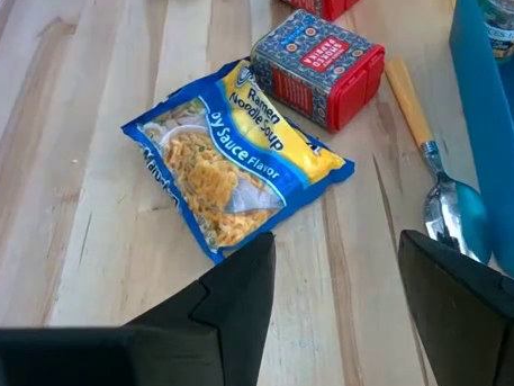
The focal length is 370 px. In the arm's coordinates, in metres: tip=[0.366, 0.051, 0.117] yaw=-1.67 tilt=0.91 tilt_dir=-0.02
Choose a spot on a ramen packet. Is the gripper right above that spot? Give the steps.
Ramen packet: pixel (241, 169)
Where the gripper would land: (350, 331)
Gap right in the image ~ -0.066 m
Gap up in the image ~ 0.093 m
Image right, in the arm's axes = (cos(yaw), sin(yaw)) = (cos(-1.67), sin(-1.67)) = (-0.099, -0.995)
Image up, in the arm's axes = (-sin(yaw), cos(yaw)) = (0.995, -0.099)
Move = gap right * image right + gap up * image up = -0.066 * (-0.099, -0.995) + 0.093 * (0.995, -0.099) = (0.099, 0.056) m
New position = tip + move = (0.366, 0.051) + (0.099, 0.056) = (0.465, 0.107) m
Distance to move = sqrt(0.099**2 + 0.056**2) = 0.114 m
Lined up (within 0.02 m)? 0.114 >= 0.02, so no
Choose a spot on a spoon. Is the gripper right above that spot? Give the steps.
Spoon: pixel (456, 217)
Where the gripper would land: (350, 331)
Gap right in the image ~ 0.072 m
Gap up in the image ~ 0.070 m
Image right, in the arm's axes = (cos(yaw), sin(yaw)) = (cos(-1.67), sin(-1.67)) = (-0.099, -0.995)
Image up, in the arm's axes = (-sin(yaw), cos(yaw)) = (0.995, -0.099)
Move = gap right * image right + gap up * image up = 0.072 * (-0.099, -0.995) + 0.070 * (0.995, -0.099) = (0.063, -0.079) m
New position = tip + move = (0.366, 0.051) + (0.063, -0.079) = (0.429, -0.028) m
Distance to move = sqrt(0.063**2 + (-0.079)**2) = 0.101 m
Lined up (within 0.02 m)? 0.101 >= 0.02, so no
